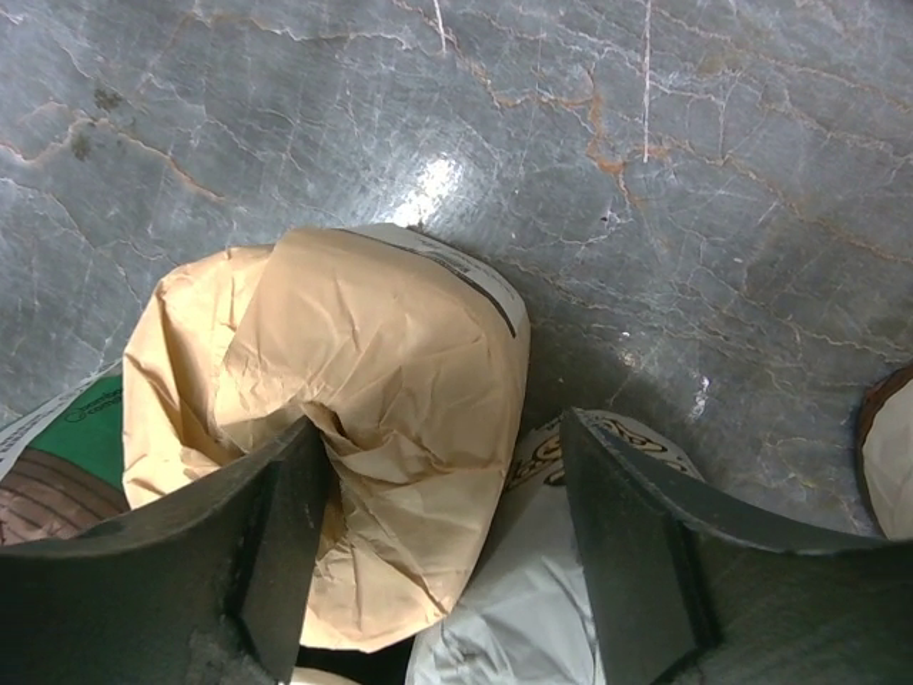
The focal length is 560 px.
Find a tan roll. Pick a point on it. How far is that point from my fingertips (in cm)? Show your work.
Where the fingertips would meet: at (446, 421), depth: about 14.9 cm
Tan roll: at (371, 400), depth: about 12.0 cm
Ahead = object depth - fingertip depth = 12.0 - 14.9 = -2.9 cm
Right of the fingertips: about -1.6 cm
Down from the fingertips: about -0.9 cm
Total distance = sqrt(ahead^2 + right^2 + down^2) = sqrt((-2.9)^2 + (-1.6)^2 + (-0.9)^2) = 3.4 cm
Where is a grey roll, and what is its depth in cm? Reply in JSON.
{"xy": [542, 628], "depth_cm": 13.4}
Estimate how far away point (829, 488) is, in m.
0.222
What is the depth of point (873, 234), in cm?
20.3
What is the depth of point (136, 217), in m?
0.259
